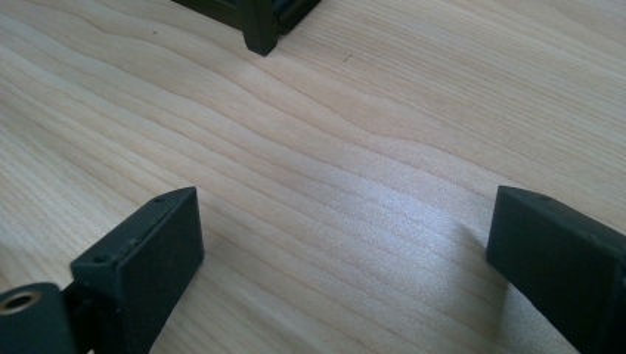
range to the spot at x=445, y=257 (millimeters) = 98
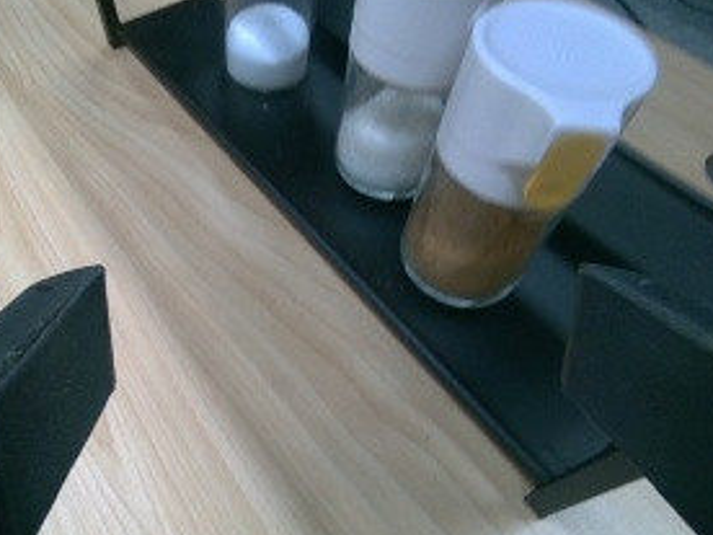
range to the spot at x=262, y=290 (millimeters) = 291
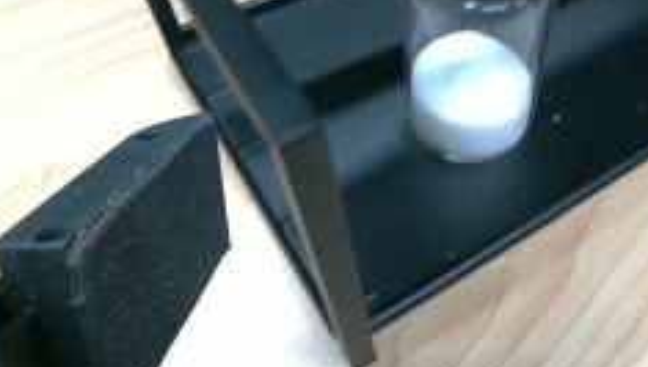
range to the spot at x=483, y=224 (millimeters) = 239
